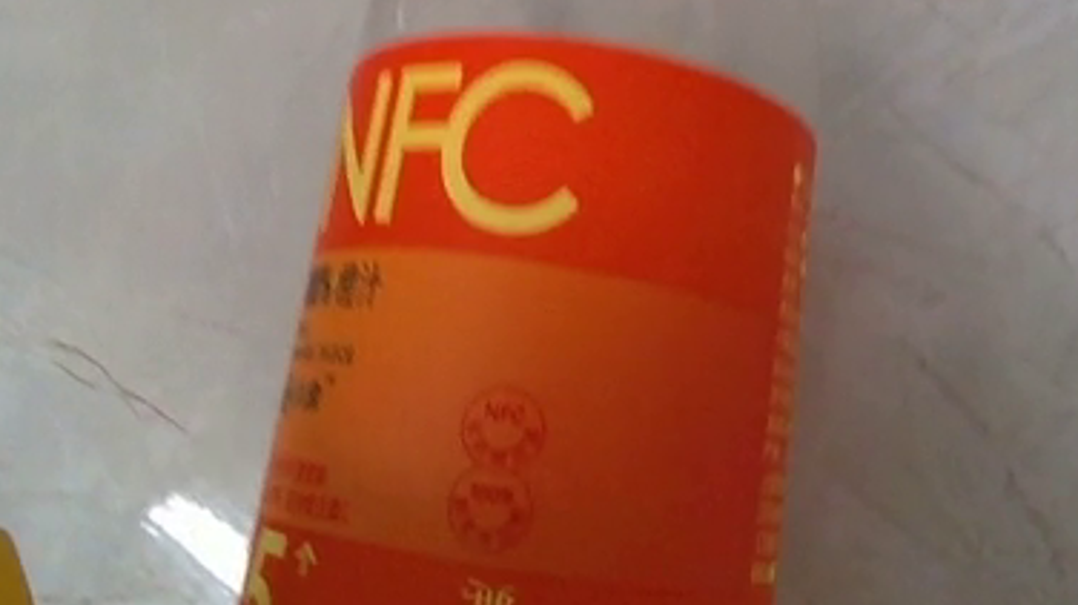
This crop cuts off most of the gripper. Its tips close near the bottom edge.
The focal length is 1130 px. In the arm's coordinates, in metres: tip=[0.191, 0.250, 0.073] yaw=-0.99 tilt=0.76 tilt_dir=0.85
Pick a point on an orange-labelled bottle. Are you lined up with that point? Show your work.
Orange-labelled bottle: at (528, 411)
Going straight down, the gripper lands at: (599, 571)
Gap right in the picture ≈ -0.006 m
Gap up in the picture ≈ 0.014 m
Picture right, in the arm's axes = (cos(yaw), sin(yaw)) = (cos(-0.99), sin(-0.99)) = (0.549, -0.836)
Picture up, in the arm's axes = (-sin(yaw), cos(yaw)) = (0.836, 0.549)
Move = gap right × picture right + gap up × picture up = -0.006 × (0.549, -0.836) + 0.014 × (0.836, 0.549) = (0.008, 0.013) m
Goal = tip + move = (0.191, 0.250) + (0.008, 0.013) = (0.199, 0.263) m
Distance to move = √(0.008² + 0.013²) = 0.015 m
Lined up (within 0.02 m)? 0.015 < 0.02, so yes
